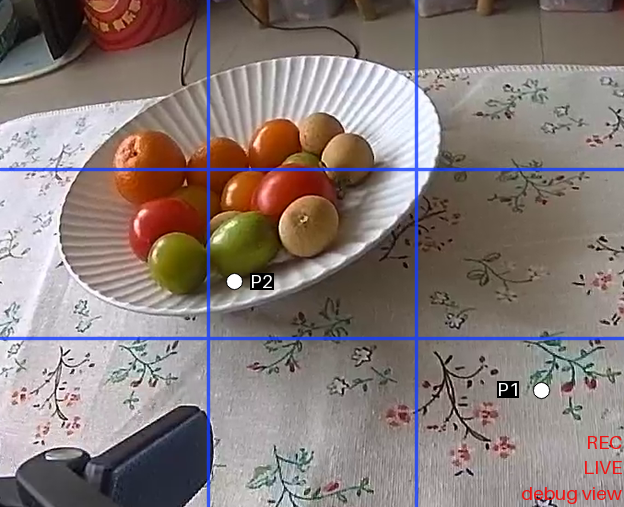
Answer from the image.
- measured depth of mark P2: 0.31 meters
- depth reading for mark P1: 0.26 meters
